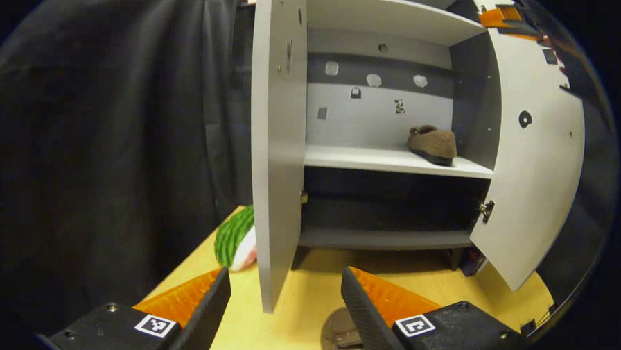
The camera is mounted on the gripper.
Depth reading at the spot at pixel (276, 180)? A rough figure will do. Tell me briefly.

Depth: 0.22 meters.

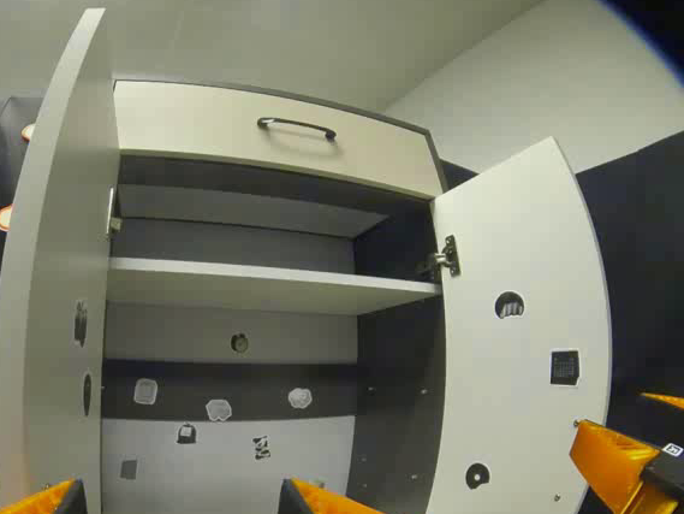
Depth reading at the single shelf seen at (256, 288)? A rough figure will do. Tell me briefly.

Depth: 0.46 meters.

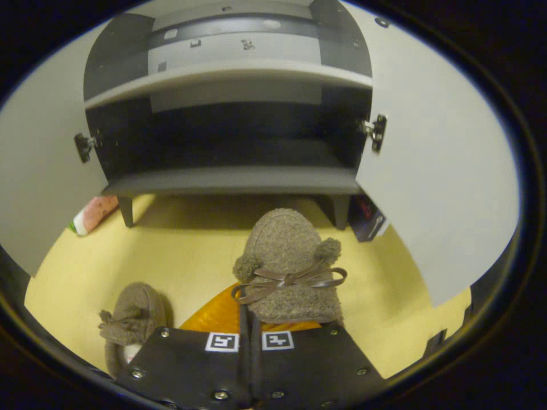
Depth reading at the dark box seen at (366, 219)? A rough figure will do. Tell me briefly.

Depth: 0.30 meters.

